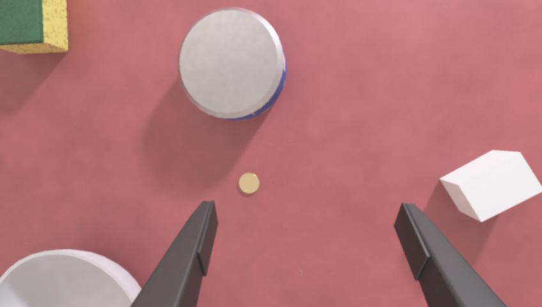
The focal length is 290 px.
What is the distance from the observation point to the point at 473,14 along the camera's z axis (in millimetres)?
226

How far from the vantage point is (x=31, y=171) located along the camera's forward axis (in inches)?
11.43

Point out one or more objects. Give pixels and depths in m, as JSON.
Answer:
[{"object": "sponge", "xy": [33, 26], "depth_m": 0.246}, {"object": "can", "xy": [232, 64], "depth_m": 0.220}, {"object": "coin", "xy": [248, 183], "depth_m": 0.257}, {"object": "block", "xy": [491, 184], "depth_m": 0.203}]

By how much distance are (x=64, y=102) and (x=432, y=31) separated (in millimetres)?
336

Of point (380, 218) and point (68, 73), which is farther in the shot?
point (68, 73)

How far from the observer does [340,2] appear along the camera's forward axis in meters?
0.240

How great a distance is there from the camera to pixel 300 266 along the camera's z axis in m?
0.257

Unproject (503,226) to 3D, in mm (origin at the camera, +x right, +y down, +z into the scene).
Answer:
(186, 58, 232)

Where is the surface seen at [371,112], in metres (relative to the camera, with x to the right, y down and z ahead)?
(0.083, -0.034, 0.241)

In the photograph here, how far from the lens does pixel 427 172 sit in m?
0.237

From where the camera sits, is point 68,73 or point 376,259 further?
point 68,73

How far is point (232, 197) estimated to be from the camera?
26.2cm

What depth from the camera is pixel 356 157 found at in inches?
9.64

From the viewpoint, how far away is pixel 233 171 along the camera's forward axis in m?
0.261

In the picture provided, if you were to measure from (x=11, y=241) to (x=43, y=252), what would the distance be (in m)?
0.102

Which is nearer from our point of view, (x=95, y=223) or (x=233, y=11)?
(x=233, y=11)

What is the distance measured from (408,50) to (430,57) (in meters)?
0.018

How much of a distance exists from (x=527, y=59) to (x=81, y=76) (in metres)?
0.382
